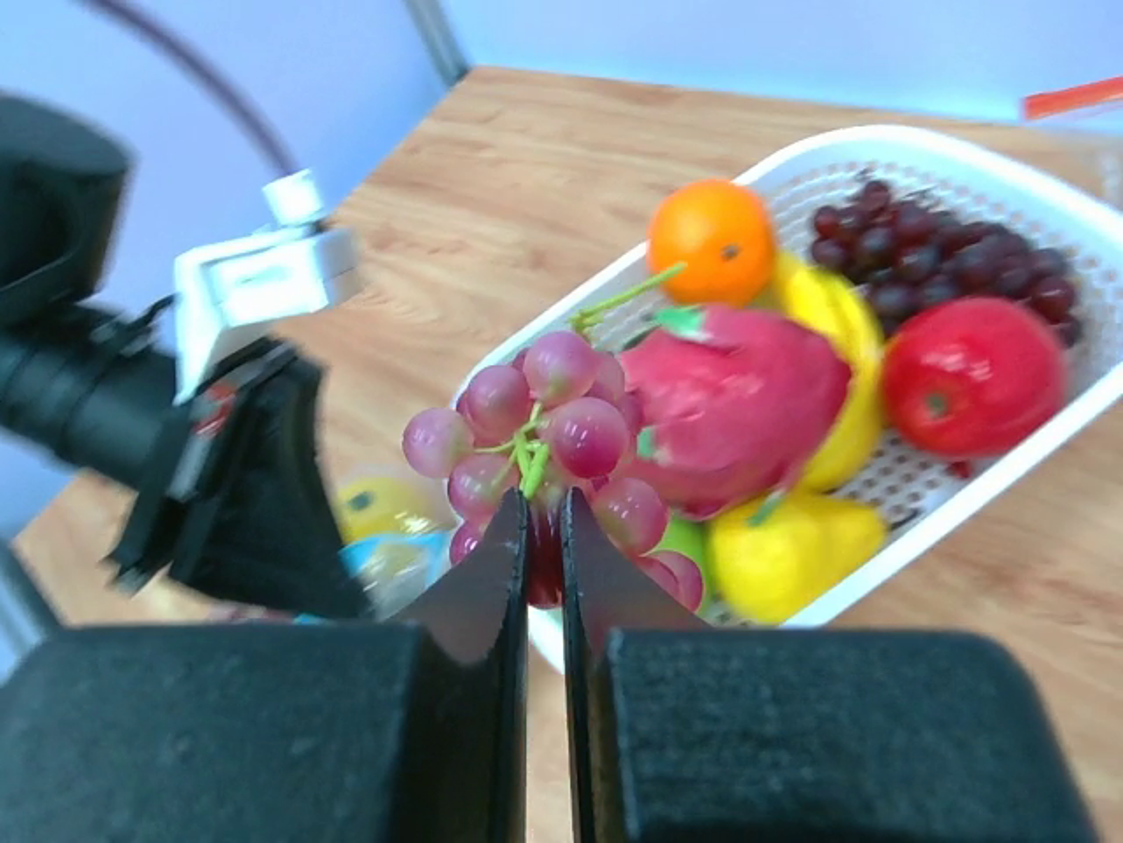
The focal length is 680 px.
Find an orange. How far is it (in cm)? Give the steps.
Location: (711, 227)
Edge pixels: (650, 238), (774, 246)
Apparent span = √((774 - 650)² + (246 - 238)²) = 124 px
Real span ≈ 6.9 cm
Depth = focal length × real span / apparent span = 680 × 6.9 / 124 = 37.8 cm
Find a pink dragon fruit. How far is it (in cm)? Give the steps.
Location: (743, 390)
Edge pixels: (637, 346), (805, 461)
Apparent span = √((805 - 637)² + (461 - 346)²) = 204 px
Real span ≈ 8.9 cm
Depth = focal length × real span / apparent span = 680 × 8.9 / 204 = 29.7 cm
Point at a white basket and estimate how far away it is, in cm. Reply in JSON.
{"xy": [976, 183], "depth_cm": 38.5}
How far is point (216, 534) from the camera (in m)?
0.272
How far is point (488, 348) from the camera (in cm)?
55.1
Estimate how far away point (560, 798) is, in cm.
35.4
